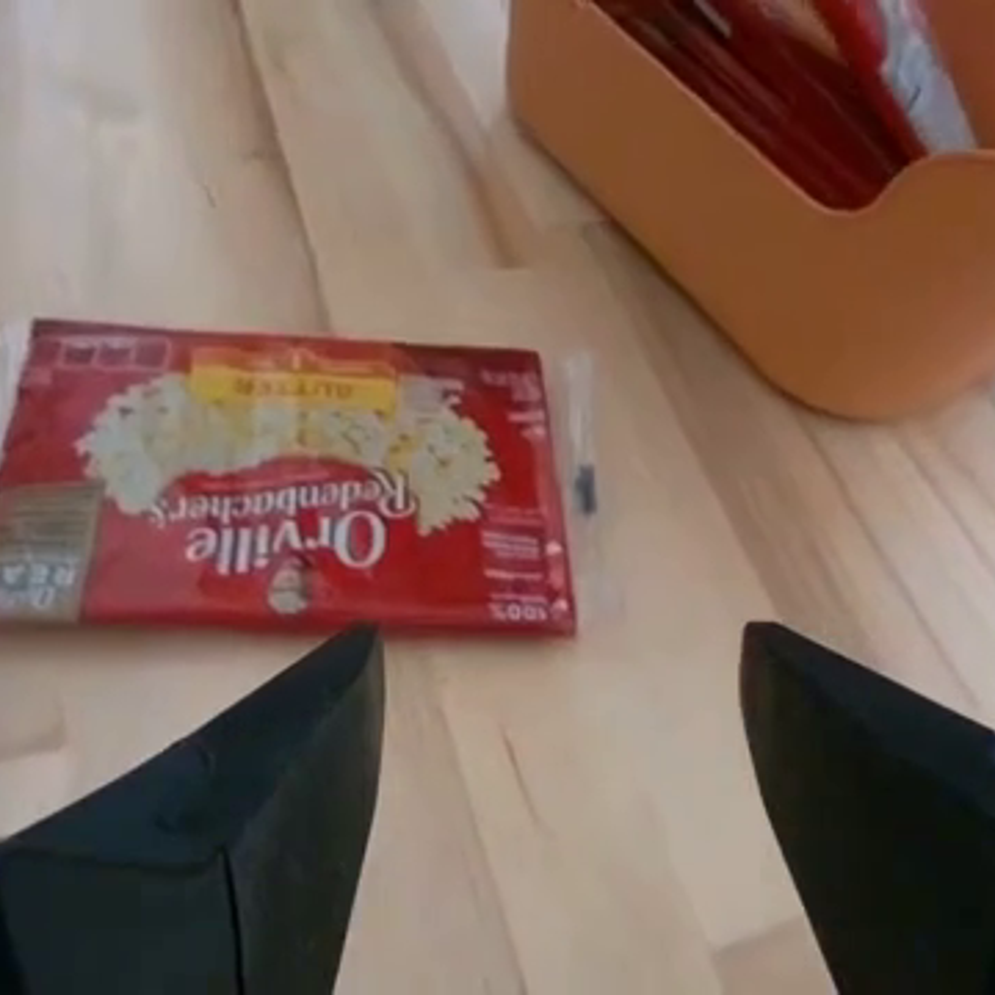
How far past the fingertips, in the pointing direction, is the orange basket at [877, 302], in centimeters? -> 19.2
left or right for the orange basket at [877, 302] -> right
